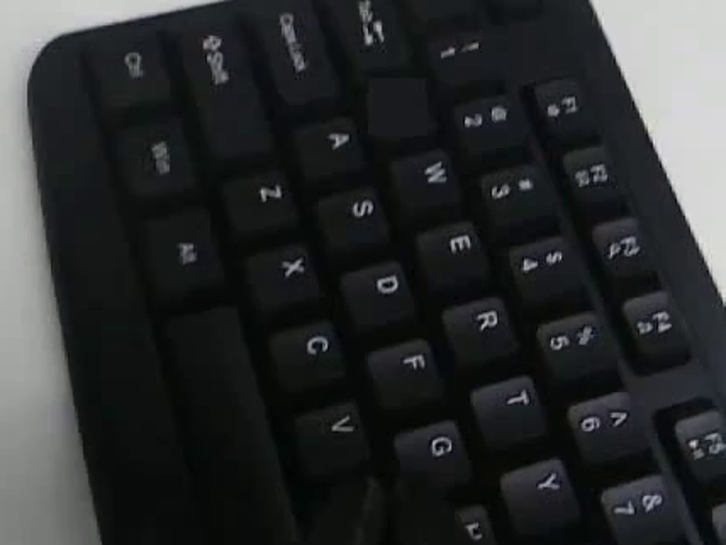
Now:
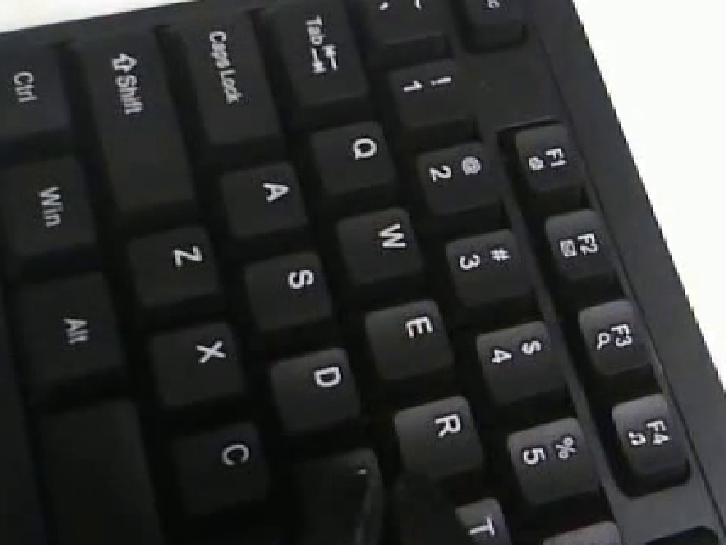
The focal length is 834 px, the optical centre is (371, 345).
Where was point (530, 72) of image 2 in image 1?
[545, 37]
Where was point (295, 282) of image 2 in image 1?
[358, 212]
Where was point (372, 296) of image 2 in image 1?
[421, 222]
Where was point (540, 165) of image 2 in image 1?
[557, 111]
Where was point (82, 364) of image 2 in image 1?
[193, 278]
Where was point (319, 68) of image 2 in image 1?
[370, 41]
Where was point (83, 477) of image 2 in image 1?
[198, 366]
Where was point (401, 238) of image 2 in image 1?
[443, 174]
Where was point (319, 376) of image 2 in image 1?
[381, 284]
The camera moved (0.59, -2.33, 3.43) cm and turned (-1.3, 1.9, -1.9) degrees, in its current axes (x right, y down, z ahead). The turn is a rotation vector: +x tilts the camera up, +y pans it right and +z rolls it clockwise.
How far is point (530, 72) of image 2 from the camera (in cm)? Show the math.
Match in image 1: (545, 37)
Lens distortion: small
Corrected for the turn = (545, 37) rotated by (1.3, -1.9, 1.9) degrees = (528, 23)
Parallax in y = 23 − 72 = -49 px
Pixels from centre = 23 − 345 = -322 px
Depth = (focal length × move down − pixels from centre × move ahead) ÷ parallax = (834 × (-2.33) − (-322) × 3.43) ÷ (-49) = (-1943.22 − (-1104.46)) ÷ (-49) = -838.76 ÷ (-49) = 17.1 cm
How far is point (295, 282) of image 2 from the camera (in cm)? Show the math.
Match in image 1: (358, 212)
Lens distortion: small
Corrected for the turn = (358, 212) rotated by (1.3, -1.9, 1.9) degrees = (335, 192)
Parallax in y = 192 − 282 = -90 px
Pixels from centre = 192 − 345 = -153 px
Depth = (focal length × move down − pixels from centre × move ahead) ÷ parallax = (834 × (-2.33) − (-153) × 3.43) ÷ (-90) = (-1943.22 − (-524.79)) ÷ (-90) = -1418.43 ÷ (-90) = 15.8 cm
